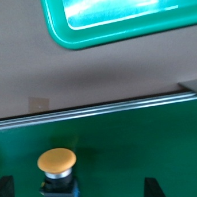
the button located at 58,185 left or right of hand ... Left.
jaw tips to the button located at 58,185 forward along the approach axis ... 5.8 centimetres.
